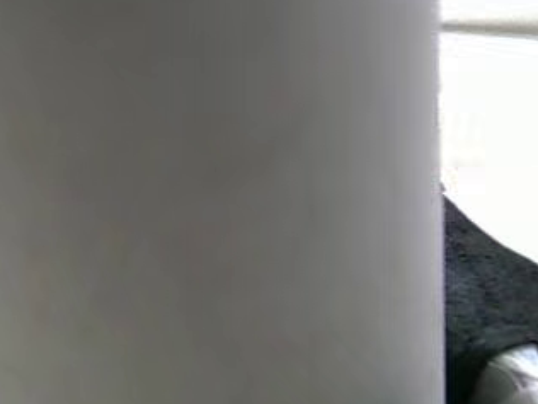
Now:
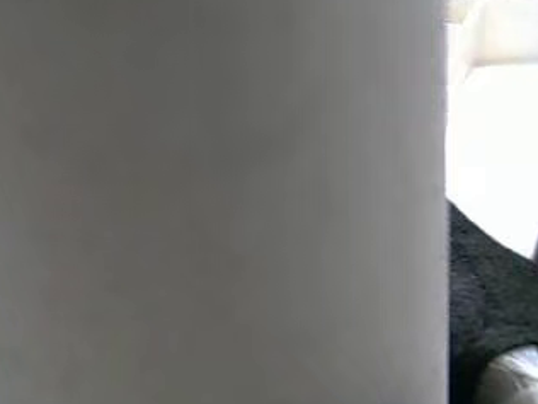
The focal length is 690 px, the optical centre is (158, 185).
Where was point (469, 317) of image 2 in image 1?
on the gripper
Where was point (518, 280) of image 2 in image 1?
on the gripper
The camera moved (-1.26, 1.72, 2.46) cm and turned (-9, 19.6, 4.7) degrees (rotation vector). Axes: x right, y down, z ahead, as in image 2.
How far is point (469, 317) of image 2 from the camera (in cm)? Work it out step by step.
In image 1: it moves with the camera, so can't triangulate
Estimated depth ≈ 6.5 cm
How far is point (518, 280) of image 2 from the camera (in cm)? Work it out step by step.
In image 1: it moves with the camera, so can't triangulate
Estimated depth ≈ 6.8 cm
